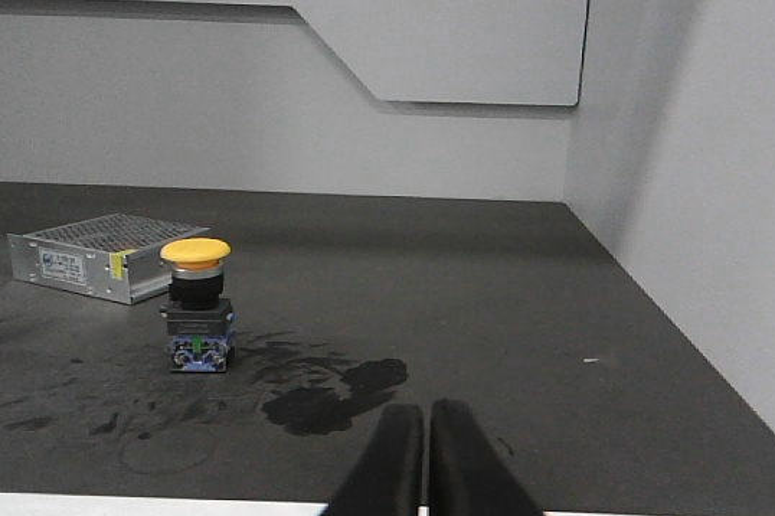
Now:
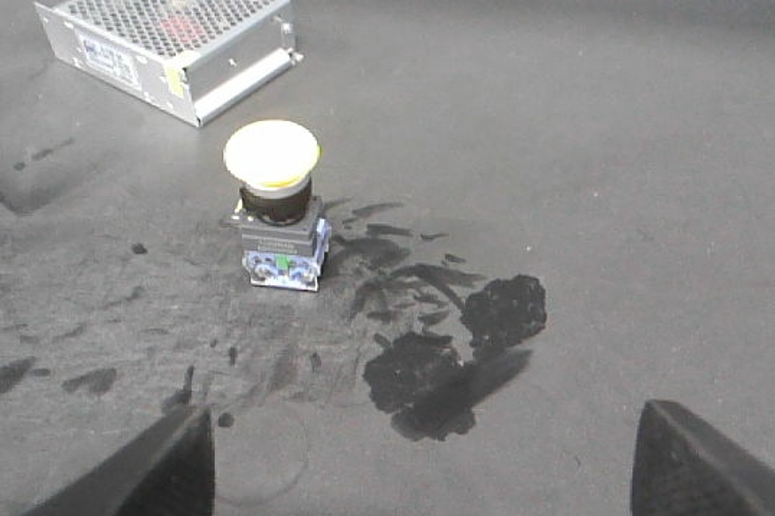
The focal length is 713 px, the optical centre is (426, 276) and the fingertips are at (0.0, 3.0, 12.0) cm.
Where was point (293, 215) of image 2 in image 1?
[208, 300]
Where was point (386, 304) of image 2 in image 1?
[281, 376]
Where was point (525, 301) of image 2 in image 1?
[391, 370]
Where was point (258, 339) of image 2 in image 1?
[174, 397]
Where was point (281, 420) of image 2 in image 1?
[192, 433]
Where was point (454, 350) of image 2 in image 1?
[335, 393]
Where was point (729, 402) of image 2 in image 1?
[546, 405]
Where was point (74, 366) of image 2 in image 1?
[14, 417]
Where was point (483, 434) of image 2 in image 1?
[358, 430]
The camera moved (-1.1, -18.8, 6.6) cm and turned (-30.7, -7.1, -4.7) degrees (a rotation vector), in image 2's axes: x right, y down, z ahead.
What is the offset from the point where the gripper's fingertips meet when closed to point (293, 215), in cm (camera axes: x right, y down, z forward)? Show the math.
Match in image 1: (208, 300)
Lens distortion: small
Corrected for the turn = (208, 300) rotated by (30.7, 7.1, 4.7) degrees = (295, -127)
Parallax in y = -127 - 215 = -342 px
Pixels from centre = -127 - 276 = -403 px
Depth = (focal length * move down - pixels from centre * move ahead) / parallax = (713 * (-18.8) - (-403) * 6.6) / (-342) = (-13404.4 - (-2659.8)) / (-342) = -10744.6 / (-342) = 31.4 cm
Right of the camera = (x - centre x) * depth / focal length = (293 - 426) * 31.4 / 713 = -5.9 cm
Down from the camera = (y - centre y) * depth / focal length = (215 - 276) * 31.4 / 713 = -2.7 cm
From the fingertips = (right, down, depth) - fingertips = (-5.9, -2.7, 31.4) - (0.0, 3.0, 12.0) = (-5.9, -5.7, 19.4) cm
If I closed now, would that point be between the fingertips? no
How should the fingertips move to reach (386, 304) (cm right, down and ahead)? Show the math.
Match in image 1: (281, 376)
Lens distortion: small
Corrected for the turn = (281, 376) rotated by (30.7, 7.1, 4.7) degrees = (374, -31)
Parallax in y = -31 - 304 = -335 px
Pixels from centre = -31 - 276 = -307 px
Depth = (focal length * move down - pixels from centre * move ahead) / parallax = (713 * (-18.8) - (-307) * 6.6) / (-335) = (-13404.4 - (-2026.2)) / (-335) = -11378.2 / (-335) = 34.0 cm
Right of the camera = (x - centre x) * depth / focal length = (386 - 426) * 34.0 / 713 = -1.9 cm
Down from the camera = (y - centre y) * depth / focal length = (304 - 276) * 34.0 / 713 = 1.3 cm
From the fingertips = (right, down, depth) - fingertips = (-1.9, 1.3, 34.0) - (0.0, 3.0, 12.0) = (-1.9, -1.7, 22.0) cm
If I closed now, would that point be between the fingertips? no
